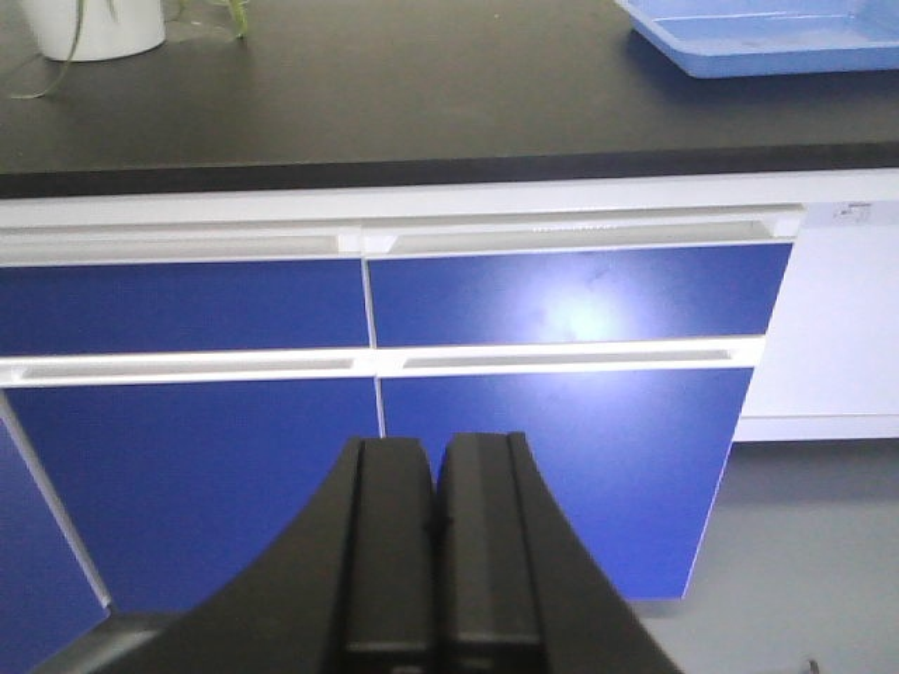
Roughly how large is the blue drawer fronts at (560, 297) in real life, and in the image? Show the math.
True size ≈ 36.7 cm
Opposite edges: (377, 305), (777, 289)
Apparent size = √((777 - 377)² + (305 - 289)²) = 400 px
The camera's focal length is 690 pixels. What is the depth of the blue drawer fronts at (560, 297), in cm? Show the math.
Distance from the camera = focal length × true size / apparent size = 690 × 36.7 / 400 = 63.3 cm
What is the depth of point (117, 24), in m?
0.75
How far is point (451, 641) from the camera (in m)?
0.07
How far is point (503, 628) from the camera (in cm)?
7.4
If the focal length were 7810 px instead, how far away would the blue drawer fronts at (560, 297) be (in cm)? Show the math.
Distance from the camera = focal length × true size / apparent size = 7810 × 36.7 / 400 = 716.6 cm
